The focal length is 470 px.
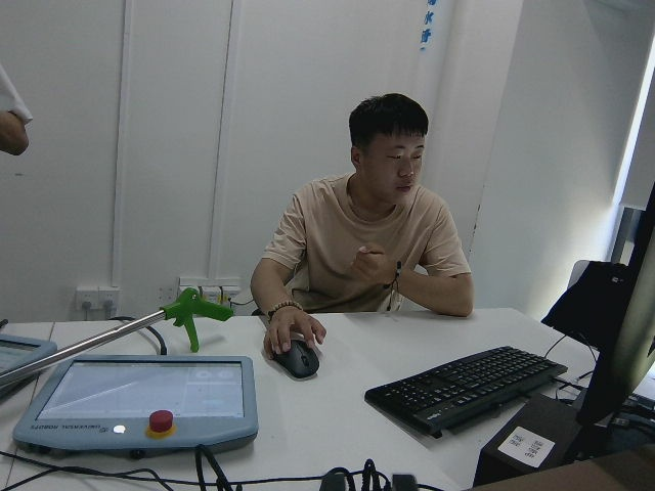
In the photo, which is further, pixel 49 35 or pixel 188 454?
pixel 49 35

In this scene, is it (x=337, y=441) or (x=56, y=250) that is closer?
(x=337, y=441)

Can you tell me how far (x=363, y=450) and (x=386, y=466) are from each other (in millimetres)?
41

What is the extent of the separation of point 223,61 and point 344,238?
1.28 meters

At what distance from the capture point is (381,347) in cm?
101.8

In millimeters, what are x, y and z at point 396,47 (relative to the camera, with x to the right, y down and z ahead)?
(332, -950, 2283)

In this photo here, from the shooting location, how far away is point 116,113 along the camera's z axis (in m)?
1.97

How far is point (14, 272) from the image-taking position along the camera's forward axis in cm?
196.5

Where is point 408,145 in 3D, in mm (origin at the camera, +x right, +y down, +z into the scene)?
(178, -216, 1038)

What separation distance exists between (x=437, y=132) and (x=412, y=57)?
38.6 centimetres

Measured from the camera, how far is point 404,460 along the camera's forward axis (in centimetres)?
66.0

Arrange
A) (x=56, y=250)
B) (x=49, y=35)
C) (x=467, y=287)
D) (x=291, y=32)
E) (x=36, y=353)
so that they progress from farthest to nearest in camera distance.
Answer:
(x=291, y=32), (x=56, y=250), (x=49, y=35), (x=467, y=287), (x=36, y=353)

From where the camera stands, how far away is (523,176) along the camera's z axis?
2093mm

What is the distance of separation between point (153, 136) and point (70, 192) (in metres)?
0.41

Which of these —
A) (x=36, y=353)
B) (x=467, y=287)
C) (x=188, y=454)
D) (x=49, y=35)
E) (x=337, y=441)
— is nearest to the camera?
(x=188, y=454)

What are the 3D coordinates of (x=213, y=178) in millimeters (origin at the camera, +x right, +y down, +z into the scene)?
(-530, -303, 2188)

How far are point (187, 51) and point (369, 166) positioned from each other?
1.32 m

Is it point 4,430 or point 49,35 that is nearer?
point 4,430

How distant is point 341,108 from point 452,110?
53.6 cm

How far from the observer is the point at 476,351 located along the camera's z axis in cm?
106.2

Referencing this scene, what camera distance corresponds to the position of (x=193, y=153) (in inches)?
83.73

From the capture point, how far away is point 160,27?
194.2 centimetres

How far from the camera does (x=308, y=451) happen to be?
652 mm
